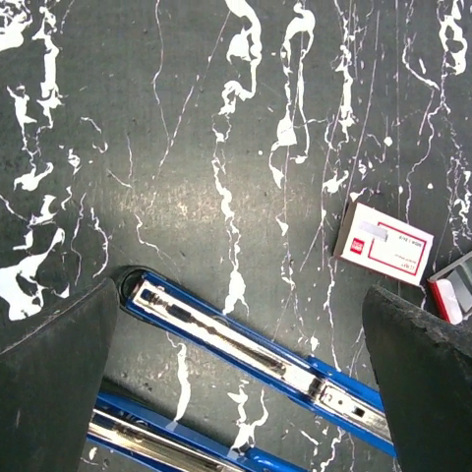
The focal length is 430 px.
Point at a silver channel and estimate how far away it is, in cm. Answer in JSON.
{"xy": [127, 435], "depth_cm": 23.0}
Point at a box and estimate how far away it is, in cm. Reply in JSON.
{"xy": [382, 245], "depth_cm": 29.5}
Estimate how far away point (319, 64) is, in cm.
28.8
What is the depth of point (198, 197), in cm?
26.6
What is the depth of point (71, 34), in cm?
24.1
